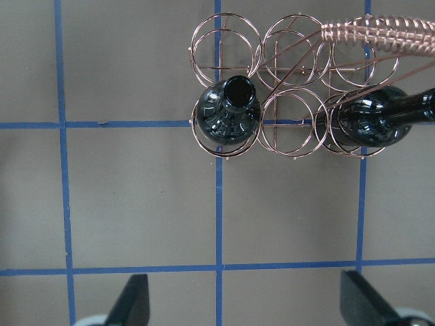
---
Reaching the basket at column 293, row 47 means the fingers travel 10 cm right, 21 cm up and 36 cm forward.
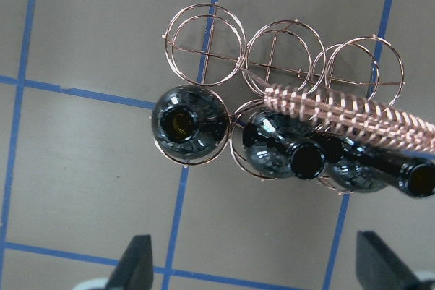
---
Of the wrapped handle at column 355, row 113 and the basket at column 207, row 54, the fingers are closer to the wrapped handle.
